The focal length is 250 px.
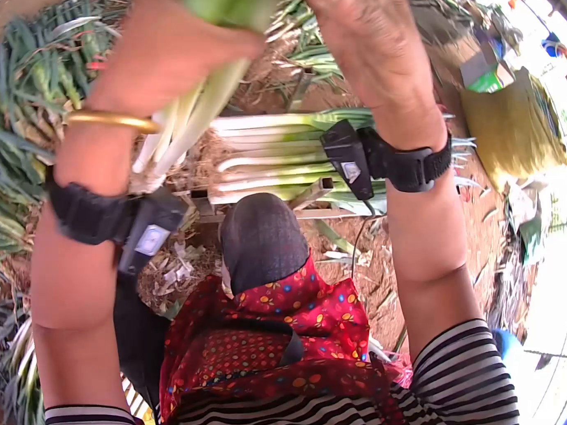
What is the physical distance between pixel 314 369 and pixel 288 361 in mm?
91

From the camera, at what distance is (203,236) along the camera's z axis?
0.830 m

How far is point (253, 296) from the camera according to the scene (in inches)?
16.41

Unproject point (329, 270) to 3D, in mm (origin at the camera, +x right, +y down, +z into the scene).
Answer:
(177, 213, 926)

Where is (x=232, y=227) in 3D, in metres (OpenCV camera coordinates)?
(-0.086, 0.026, 0.418)

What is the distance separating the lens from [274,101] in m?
0.988

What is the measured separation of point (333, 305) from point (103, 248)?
352mm

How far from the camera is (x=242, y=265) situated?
1.344 feet

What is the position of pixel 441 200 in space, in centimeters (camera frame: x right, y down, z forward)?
(13.1, -0.9, 17.7)

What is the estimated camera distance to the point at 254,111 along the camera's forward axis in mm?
1002

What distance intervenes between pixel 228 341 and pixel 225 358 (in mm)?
45

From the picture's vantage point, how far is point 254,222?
391 millimetres

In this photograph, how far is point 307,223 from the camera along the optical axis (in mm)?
911

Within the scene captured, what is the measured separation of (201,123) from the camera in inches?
8.40

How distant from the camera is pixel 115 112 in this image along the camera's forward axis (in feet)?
0.355
